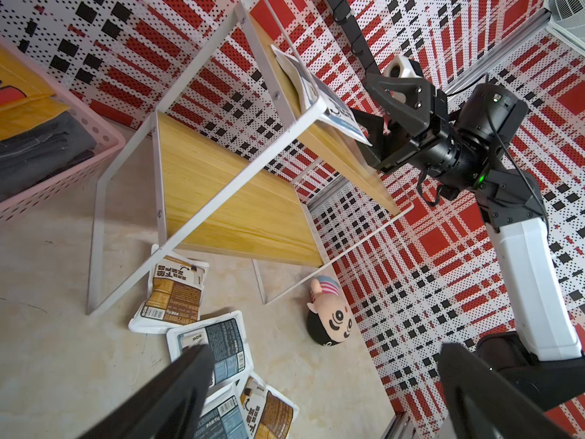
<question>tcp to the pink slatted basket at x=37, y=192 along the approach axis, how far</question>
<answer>18.9 cm along the approach axis.</answer>
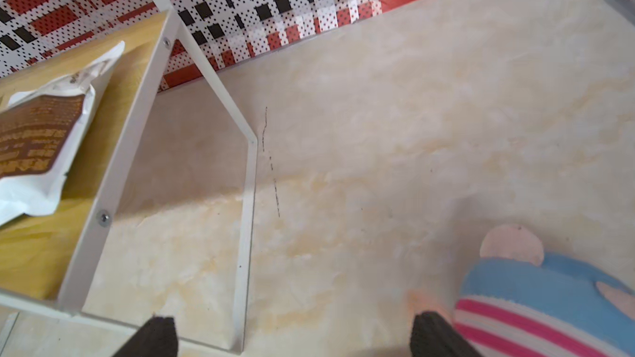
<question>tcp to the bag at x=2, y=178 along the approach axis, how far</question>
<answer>6.0 cm along the approach axis.</answer>
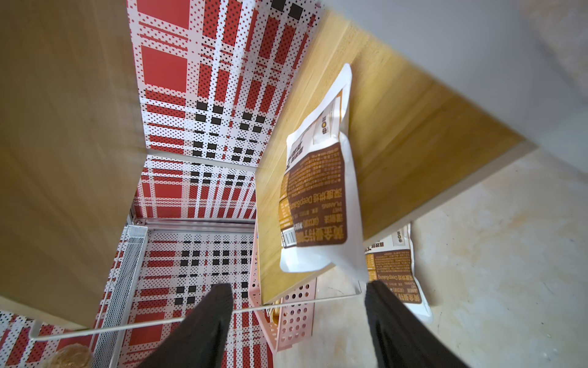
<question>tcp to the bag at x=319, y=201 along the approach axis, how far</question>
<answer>4.2 cm along the approach axis.</answer>
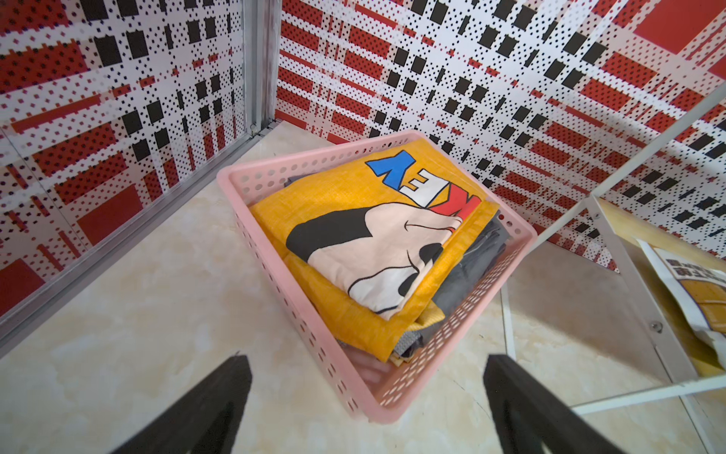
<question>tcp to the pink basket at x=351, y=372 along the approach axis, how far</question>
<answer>5.1 cm along the approach axis.</answer>
